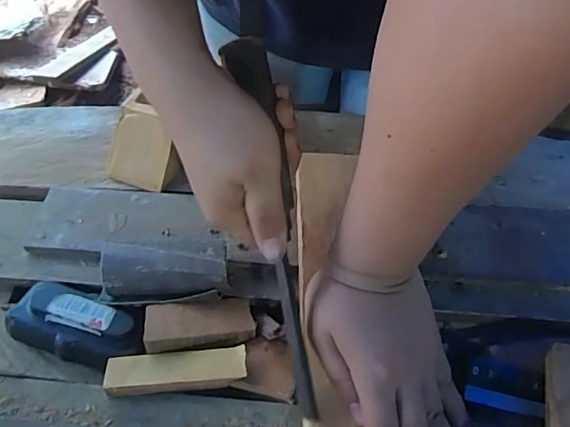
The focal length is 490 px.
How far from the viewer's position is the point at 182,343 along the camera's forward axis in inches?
13.72

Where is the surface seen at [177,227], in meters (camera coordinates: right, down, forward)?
(-0.091, 0.012, 0.405)

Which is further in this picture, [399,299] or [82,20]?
[82,20]

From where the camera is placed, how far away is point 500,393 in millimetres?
344

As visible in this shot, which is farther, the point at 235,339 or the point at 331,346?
the point at 235,339

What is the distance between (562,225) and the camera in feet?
1.334

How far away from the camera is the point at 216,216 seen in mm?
306

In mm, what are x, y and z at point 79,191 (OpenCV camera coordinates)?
(-188, -20, 435)

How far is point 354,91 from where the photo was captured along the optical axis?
0.512 meters

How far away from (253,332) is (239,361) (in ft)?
0.103

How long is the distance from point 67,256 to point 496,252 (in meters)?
0.350

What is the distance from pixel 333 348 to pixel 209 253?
0.395 ft

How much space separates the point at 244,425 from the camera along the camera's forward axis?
32.4 centimetres

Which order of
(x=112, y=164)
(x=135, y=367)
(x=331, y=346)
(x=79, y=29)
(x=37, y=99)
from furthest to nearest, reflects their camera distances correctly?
(x=79, y=29), (x=37, y=99), (x=112, y=164), (x=135, y=367), (x=331, y=346)

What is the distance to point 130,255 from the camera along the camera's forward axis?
371 mm

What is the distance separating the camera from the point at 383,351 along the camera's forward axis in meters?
0.290

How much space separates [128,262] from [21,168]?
0.185 meters

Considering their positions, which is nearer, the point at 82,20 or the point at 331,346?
the point at 331,346

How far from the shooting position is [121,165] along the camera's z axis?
438 millimetres

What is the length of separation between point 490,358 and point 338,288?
138mm

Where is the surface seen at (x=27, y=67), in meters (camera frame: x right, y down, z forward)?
(-0.792, -0.450, 1.459)

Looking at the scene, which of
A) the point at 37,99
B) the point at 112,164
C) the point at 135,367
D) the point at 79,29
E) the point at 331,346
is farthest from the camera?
the point at 79,29

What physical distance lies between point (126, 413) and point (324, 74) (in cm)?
39.0
